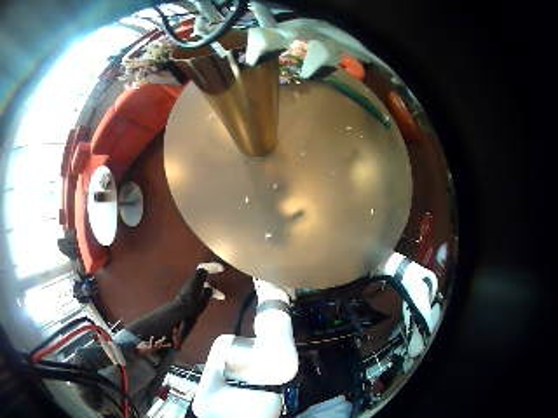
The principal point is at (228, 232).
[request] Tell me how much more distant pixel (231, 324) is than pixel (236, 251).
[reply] 105.3 centimeters.
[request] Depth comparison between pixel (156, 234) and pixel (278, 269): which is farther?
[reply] Pixel (156, 234).
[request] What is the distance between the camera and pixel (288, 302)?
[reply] 32.8 centimeters.
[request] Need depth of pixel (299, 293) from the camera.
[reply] 41.0 centimeters.
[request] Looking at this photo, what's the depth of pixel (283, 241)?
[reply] 32.5 centimeters.
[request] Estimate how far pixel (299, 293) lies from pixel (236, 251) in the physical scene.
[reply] 29.3 centimeters.
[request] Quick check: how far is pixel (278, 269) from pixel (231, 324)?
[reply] 151.7 centimeters.
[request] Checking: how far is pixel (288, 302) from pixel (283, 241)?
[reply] 18.3 centimeters.
